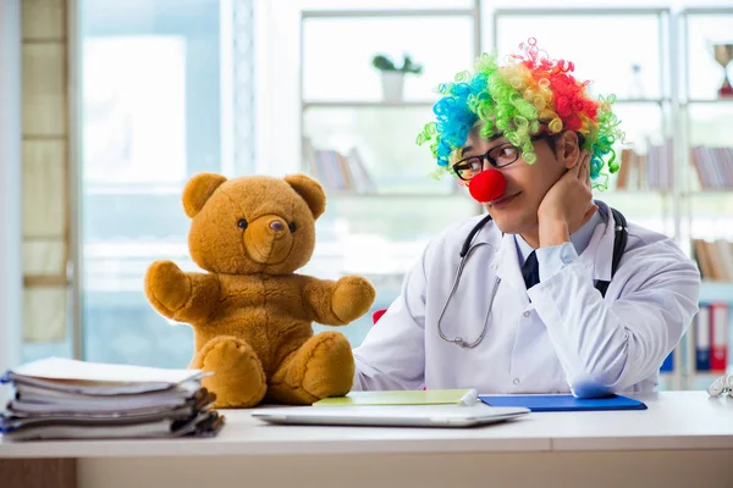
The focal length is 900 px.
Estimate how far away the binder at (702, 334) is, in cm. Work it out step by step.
Edge pixels: (702, 305), (702, 371)
Actual span ≈ 28.9 cm
Span in the image = 371 − 305 = 66 px
Depth = focal length × actual span / span in the image = 900 × 28.9 / 66 = 394.1 cm
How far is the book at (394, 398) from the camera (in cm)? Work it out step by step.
Edge pixels: (321, 399), (477, 397)
Actual span ≈ 23.5 cm
Span in the image = √((477 − 321)² + (399 − 397)²) = 156 px
Depth = focal length × actual span / span in the image = 900 × 23.5 / 156 = 135.6 cm
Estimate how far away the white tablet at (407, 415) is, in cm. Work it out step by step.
Edge pixels: (256, 418), (526, 415)
Actual span ≈ 35.4 cm
Span in the image = √((526 − 256)² + (418 − 415)²) = 270 px
Depth = focal length × actual span / span in the image = 900 × 35.4 / 270 = 118.0 cm
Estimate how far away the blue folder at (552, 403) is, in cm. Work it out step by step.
Edge pixels: (482, 402), (643, 402)
Actual span ≈ 24.9 cm
Span in the image = 643 − 482 = 161 px
Depth = focal length × actual span / span in the image = 900 × 24.9 / 161 = 139.2 cm
